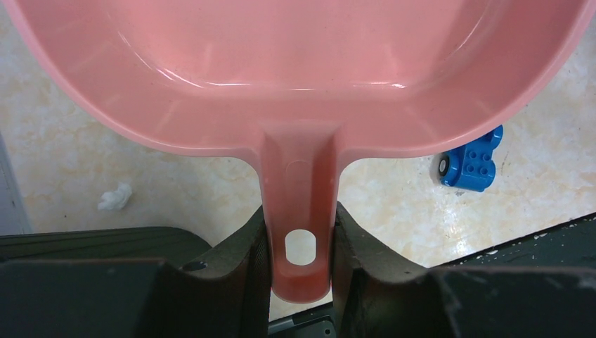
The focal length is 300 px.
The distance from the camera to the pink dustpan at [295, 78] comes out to 112 mm.
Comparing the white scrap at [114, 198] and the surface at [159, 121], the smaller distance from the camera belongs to the surface at [159, 121].
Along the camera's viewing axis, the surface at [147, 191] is 405 mm out.
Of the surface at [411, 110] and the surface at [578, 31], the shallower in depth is the surface at [578, 31].
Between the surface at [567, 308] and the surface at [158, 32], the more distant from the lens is the surface at [158, 32].
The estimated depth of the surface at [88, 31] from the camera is 91 mm.
